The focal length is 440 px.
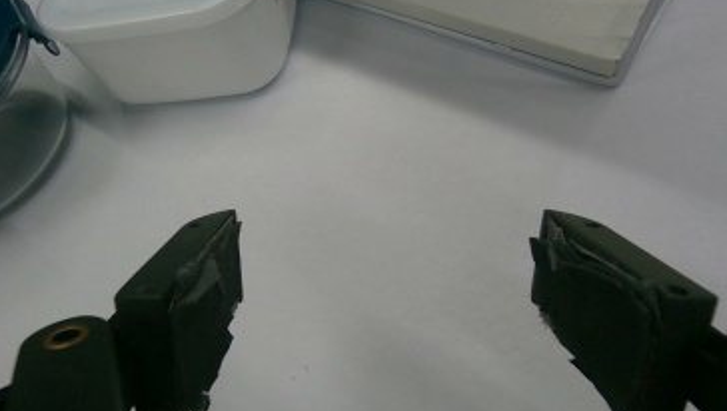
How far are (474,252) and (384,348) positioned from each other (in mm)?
56

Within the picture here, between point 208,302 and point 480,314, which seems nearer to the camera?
point 208,302

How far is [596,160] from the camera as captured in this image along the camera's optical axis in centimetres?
20.0

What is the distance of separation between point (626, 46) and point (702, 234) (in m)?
0.094

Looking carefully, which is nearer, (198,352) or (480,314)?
(198,352)

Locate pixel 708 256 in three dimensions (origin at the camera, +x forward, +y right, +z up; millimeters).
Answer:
(172, 134, -20)

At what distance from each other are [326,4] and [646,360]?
278mm

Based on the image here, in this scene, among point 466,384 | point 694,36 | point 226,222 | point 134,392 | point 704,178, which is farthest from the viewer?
point 694,36

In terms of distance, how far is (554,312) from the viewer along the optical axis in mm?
91

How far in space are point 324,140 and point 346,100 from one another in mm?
29

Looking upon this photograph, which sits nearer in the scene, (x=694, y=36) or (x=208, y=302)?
(x=208, y=302)

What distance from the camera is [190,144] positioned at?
245mm

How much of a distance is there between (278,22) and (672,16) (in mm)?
210

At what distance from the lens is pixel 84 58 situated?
0.229 m

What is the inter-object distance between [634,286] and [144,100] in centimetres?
26.5

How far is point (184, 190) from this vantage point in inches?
9.02

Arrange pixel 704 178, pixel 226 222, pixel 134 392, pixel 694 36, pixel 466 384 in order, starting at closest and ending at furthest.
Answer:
pixel 134 392 → pixel 226 222 → pixel 466 384 → pixel 704 178 → pixel 694 36

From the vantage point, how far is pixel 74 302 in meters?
0.206

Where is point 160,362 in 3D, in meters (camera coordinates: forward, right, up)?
(0.065, -0.031, -0.024)

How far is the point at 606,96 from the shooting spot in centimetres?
21.7

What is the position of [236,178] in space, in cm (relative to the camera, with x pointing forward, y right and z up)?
(22.8, -6.7, 1.4)

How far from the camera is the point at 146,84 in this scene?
0.243 metres

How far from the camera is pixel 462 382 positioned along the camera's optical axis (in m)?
0.163
